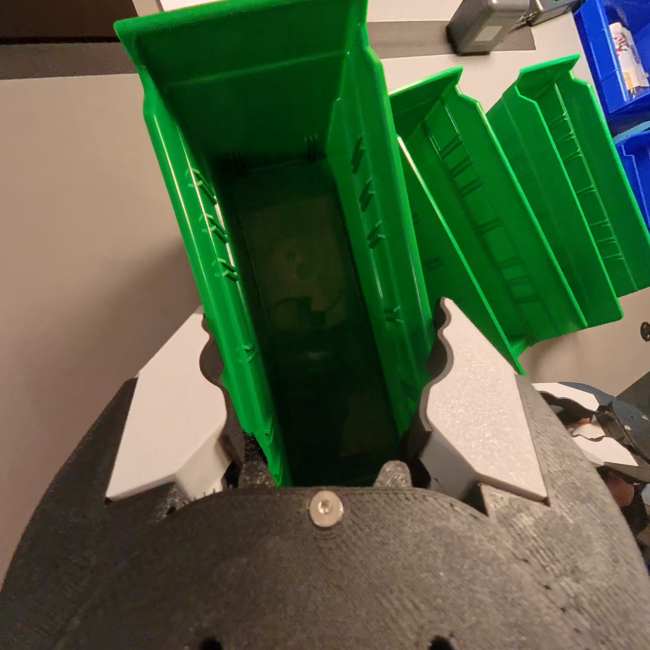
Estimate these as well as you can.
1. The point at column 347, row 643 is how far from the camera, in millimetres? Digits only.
37
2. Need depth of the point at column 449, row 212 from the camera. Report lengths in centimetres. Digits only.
31.9
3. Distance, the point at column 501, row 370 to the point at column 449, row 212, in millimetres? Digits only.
290
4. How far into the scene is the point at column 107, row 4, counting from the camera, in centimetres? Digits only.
25.2
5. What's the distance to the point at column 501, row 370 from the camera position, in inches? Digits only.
3.4
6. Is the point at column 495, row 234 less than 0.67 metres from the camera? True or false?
true
